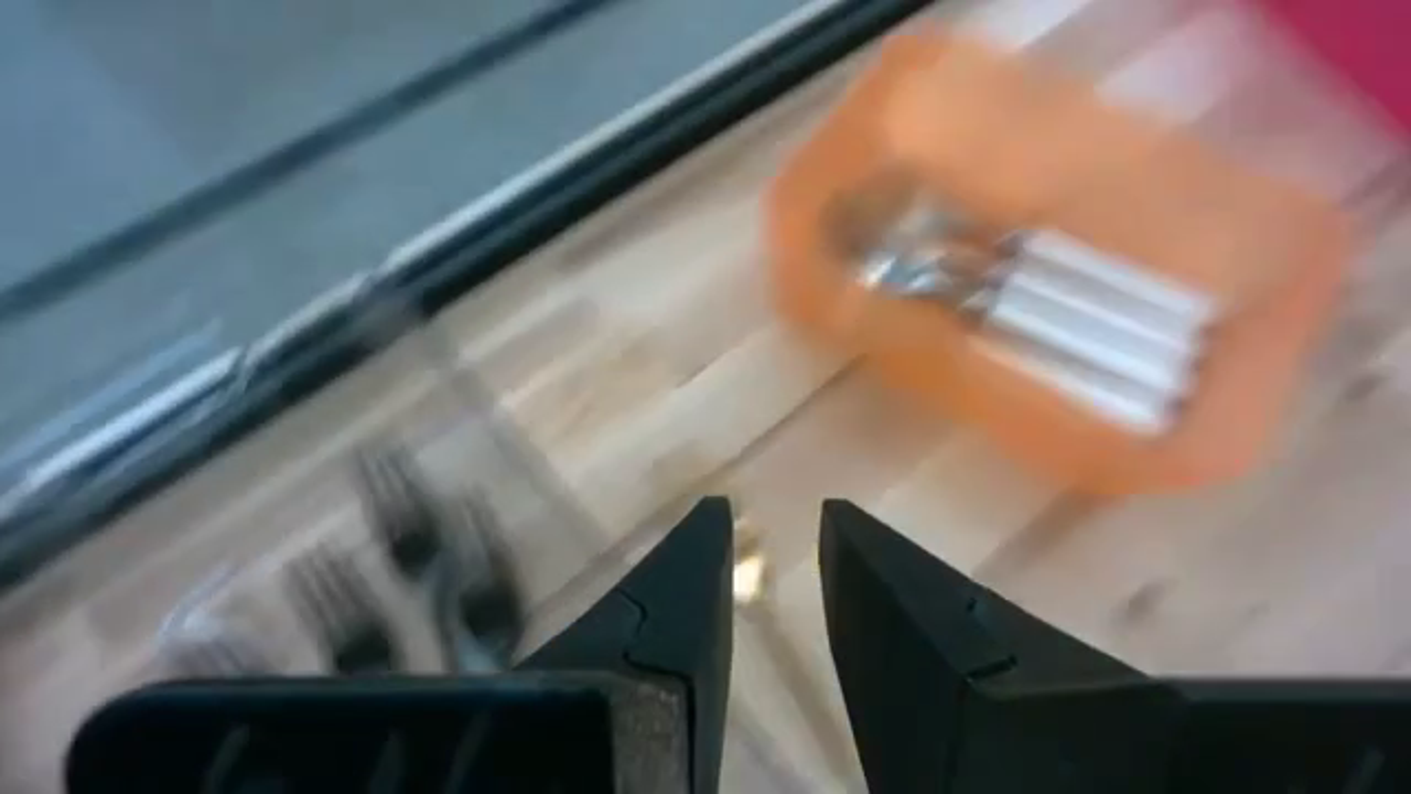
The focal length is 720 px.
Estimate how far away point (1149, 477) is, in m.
0.258
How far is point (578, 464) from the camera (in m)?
0.291
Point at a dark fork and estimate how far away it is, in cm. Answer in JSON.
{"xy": [336, 598], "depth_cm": 27.1}
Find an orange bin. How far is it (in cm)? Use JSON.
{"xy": [1002, 133], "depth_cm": 31.4}
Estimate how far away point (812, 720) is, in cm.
25.2
